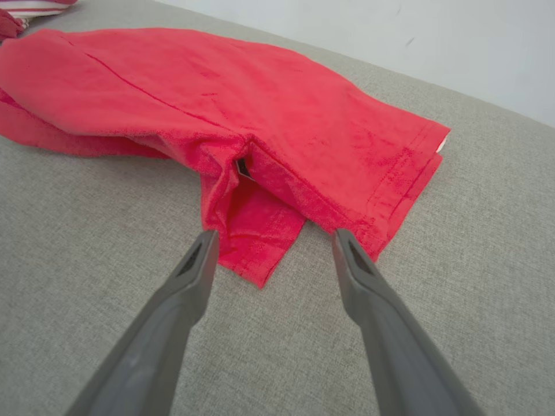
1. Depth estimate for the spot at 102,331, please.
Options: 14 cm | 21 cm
14 cm
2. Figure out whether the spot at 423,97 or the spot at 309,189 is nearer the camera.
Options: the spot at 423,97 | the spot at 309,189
the spot at 309,189
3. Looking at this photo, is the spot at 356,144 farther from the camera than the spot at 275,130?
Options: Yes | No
Yes
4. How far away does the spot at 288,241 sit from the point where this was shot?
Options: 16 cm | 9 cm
16 cm
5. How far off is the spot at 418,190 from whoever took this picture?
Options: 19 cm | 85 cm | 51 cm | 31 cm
19 cm
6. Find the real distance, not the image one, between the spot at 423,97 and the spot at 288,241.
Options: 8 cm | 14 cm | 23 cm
23 cm
